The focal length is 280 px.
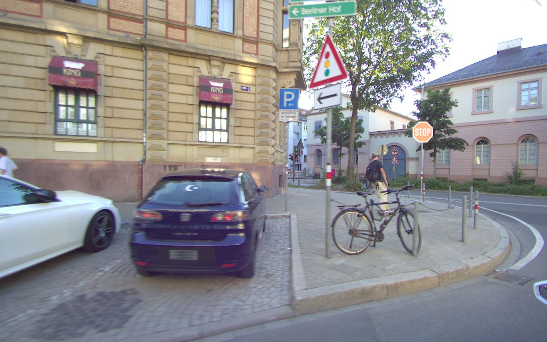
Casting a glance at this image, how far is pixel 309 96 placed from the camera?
441 centimetres

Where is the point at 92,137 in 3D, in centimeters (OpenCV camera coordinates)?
(-583, -108, 893)

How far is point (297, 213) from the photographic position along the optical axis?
7688 mm

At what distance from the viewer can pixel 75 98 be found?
29.0 ft

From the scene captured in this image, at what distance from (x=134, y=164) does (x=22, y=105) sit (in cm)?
338

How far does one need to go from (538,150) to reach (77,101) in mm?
30484

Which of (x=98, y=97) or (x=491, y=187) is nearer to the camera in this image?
(x=98, y=97)

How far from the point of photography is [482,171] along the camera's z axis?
82.8 ft

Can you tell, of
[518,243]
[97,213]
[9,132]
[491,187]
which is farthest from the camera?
[491,187]

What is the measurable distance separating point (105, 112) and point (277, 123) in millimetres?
6875

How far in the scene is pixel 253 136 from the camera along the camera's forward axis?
11.0 m

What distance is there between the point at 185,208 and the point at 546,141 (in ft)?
96.3

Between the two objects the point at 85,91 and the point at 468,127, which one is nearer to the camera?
the point at 85,91

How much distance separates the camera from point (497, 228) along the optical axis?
6.72 metres

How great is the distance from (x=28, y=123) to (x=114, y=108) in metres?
2.33

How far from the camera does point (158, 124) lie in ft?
31.5

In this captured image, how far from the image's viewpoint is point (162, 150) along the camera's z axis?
9670 mm

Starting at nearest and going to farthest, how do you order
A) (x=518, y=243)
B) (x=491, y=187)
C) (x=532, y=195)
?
1. (x=518, y=243)
2. (x=532, y=195)
3. (x=491, y=187)

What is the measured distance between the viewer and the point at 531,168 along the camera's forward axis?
75.2 ft

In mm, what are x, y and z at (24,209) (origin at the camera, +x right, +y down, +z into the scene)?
(-3153, 438, 3518)

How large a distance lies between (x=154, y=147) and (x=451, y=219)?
9.20 metres

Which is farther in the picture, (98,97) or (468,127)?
(468,127)

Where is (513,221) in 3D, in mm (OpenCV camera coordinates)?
(6850, 1335, 8081)
